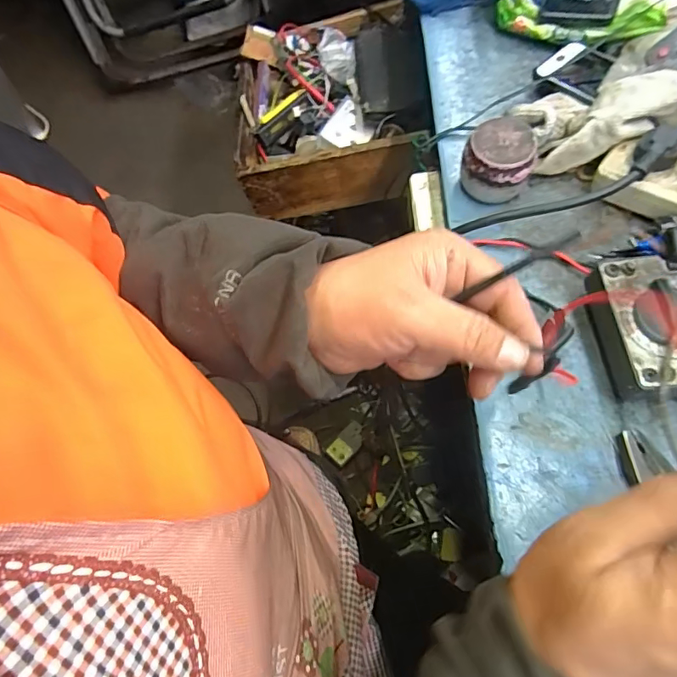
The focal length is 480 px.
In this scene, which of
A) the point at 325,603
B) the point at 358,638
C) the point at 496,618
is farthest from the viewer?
the point at 358,638

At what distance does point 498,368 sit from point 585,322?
19.9cm

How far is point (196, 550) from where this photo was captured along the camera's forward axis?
0.19 metres

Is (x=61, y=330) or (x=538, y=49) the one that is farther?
(x=538, y=49)

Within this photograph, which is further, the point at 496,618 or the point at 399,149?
the point at 399,149

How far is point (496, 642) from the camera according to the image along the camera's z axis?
21.2 centimetres

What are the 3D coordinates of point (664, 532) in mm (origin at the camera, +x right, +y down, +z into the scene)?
(132, 79, 189)

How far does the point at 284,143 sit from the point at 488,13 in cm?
31.6

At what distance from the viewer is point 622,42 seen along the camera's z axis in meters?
0.53

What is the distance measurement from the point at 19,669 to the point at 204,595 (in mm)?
74

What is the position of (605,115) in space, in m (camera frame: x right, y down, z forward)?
(0.240, -0.199, 0.451)

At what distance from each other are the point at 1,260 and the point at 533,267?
385mm

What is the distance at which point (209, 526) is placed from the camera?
20.4 cm

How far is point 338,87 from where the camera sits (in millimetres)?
738

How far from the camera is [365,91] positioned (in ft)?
2.29

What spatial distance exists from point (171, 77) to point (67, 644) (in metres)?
1.96

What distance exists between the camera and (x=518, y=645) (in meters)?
0.20

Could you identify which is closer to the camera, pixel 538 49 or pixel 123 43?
pixel 538 49

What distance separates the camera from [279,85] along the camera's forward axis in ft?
2.62

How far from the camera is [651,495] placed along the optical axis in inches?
7.81

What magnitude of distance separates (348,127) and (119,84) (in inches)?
57.64

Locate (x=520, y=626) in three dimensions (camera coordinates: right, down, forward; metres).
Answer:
(0.082, 0.130, 0.208)

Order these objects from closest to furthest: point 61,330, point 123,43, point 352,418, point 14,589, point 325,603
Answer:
point 14,589 → point 61,330 → point 325,603 → point 352,418 → point 123,43
